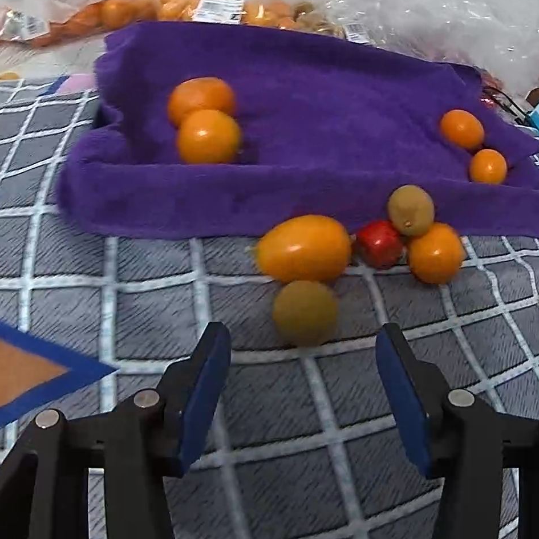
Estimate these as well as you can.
**Please work out how wide the kiwi is. In cm, please.**
Close to 2.6 centimetres.

**Give me the depth of the kiwi. In cm, please.**
That's 13.2 centimetres.

